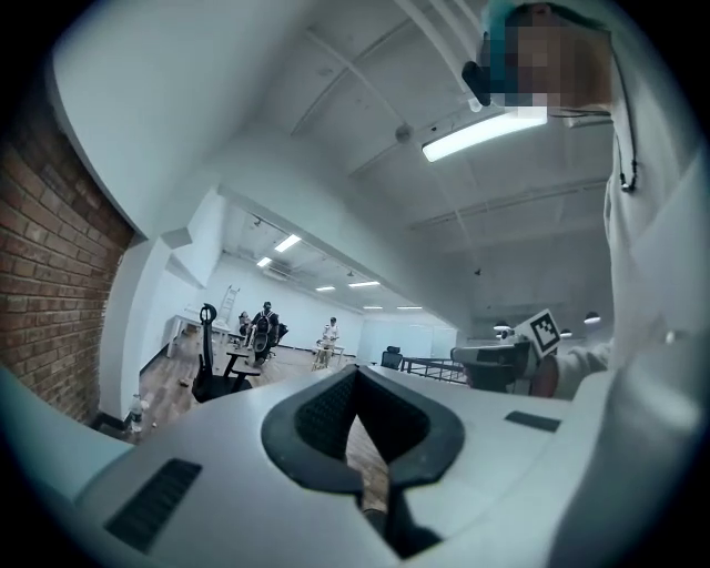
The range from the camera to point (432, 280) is 158 inches.
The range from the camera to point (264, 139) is 54 inches.
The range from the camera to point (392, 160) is 80 inches.
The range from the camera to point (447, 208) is 101 inches.
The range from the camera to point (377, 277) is 105 inches.
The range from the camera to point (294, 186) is 65 inches.
